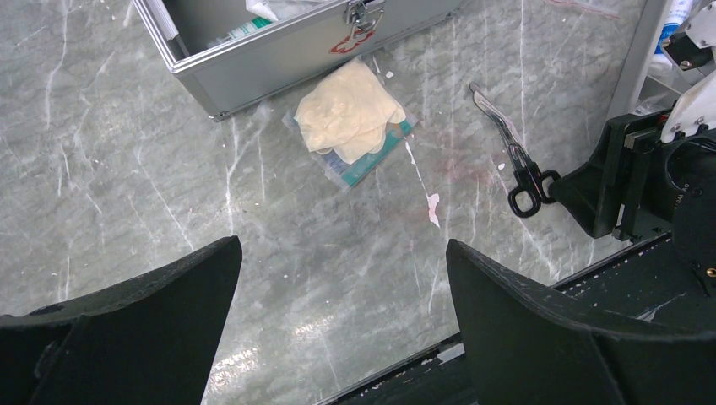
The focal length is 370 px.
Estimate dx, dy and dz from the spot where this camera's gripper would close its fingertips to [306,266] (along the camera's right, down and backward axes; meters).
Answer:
(-0.039, 0.038, -0.178)

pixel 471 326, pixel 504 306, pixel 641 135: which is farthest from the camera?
pixel 641 135

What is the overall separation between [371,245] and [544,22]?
29.2 centimetres

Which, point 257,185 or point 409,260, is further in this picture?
point 409,260

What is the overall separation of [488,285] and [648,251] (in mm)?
404

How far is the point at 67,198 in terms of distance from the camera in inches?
11.51

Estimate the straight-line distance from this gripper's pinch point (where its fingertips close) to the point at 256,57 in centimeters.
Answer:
14.8

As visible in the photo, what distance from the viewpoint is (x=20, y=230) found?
0.286 meters

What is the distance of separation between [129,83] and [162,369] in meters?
0.291

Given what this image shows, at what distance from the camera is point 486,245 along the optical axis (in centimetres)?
35.9

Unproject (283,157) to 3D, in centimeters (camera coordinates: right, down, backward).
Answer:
(-6.5, -4.2, -32.4)

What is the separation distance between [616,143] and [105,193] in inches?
15.52

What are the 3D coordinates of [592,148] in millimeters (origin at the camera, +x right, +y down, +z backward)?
(249, -60, -382)

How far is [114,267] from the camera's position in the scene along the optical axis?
0.298m

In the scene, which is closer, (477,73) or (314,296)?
(314,296)

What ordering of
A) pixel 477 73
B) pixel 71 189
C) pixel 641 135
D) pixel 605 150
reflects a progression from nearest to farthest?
pixel 641 135
pixel 605 150
pixel 71 189
pixel 477 73

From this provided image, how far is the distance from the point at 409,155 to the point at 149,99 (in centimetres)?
23.2

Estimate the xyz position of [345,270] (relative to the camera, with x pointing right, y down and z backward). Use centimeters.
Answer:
(-1.0, 6.0, -33.3)

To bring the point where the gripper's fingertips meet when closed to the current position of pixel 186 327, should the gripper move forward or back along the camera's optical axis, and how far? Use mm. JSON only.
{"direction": "back", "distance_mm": 46}

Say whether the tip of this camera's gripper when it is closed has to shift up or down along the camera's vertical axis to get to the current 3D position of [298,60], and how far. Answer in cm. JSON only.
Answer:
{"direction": "up", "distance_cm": 12.6}

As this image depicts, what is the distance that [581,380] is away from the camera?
0.061m

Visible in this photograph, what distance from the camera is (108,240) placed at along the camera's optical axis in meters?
0.298

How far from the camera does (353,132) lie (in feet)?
1.064

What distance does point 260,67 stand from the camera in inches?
9.80

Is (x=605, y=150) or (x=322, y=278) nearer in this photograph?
(x=605, y=150)

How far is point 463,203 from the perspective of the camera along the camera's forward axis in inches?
13.96

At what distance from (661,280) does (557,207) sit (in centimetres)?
15.0
